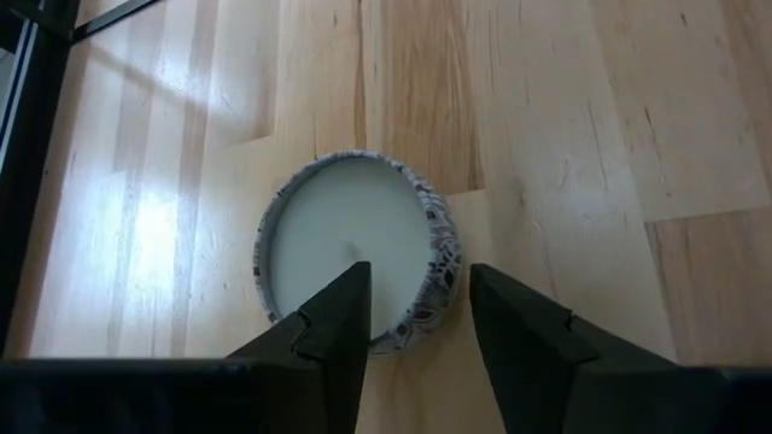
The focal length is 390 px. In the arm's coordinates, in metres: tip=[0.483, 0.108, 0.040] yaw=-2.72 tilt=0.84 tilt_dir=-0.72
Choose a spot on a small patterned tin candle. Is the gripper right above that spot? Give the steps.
Small patterned tin candle: at (361, 246)
Going straight down, the gripper lands at: (425, 289)
Gap right in the image ≈ -0.015 m
Gap up in the image ≈ 0.012 m
Image right, in the arm's axes = (cos(yaw), sin(yaw)) = (cos(-2.72), sin(-2.72)) = (-0.912, -0.409)
Image up, in the arm's axes = (-sin(yaw), cos(yaw)) = (0.409, -0.912)
Move = gap right * image right + gap up * image up = -0.015 * (-0.912, -0.409) + 0.012 * (0.409, -0.912) = (0.019, -0.005) m
Goal = tip + move = (0.483, 0.108) + (0.019, -0.005) = (0.502, 0.103) m
Length of the move = sqrt(0.019^2 + (-0.005)^2) = 0.01965 m
Lined up (within 0.02 m)? 0.01965 < 0.02, so yes
